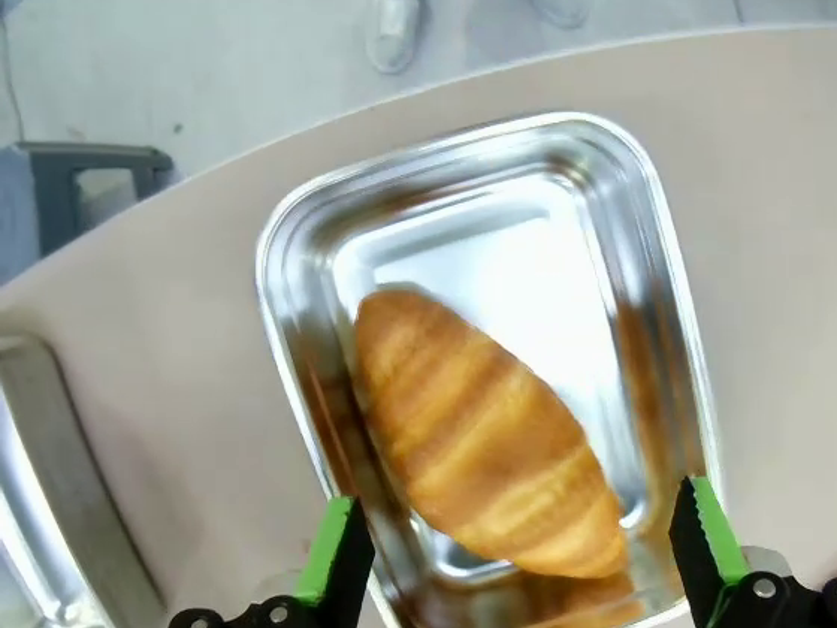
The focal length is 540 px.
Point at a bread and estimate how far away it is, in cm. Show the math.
Location: (493, 461)
Endpoints: (416, 510), (544, 383)
Apparent span = sqrt((544 - 416)^2 + (510 - 383)^2) = 180 px
True span ≈ 6.4 cm
Distance = focal length * true span / apparent span = 540 * 6.4 / 180 = 19.2 cm
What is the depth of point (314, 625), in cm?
9.1
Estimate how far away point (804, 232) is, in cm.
21.3
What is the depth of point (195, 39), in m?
0.99
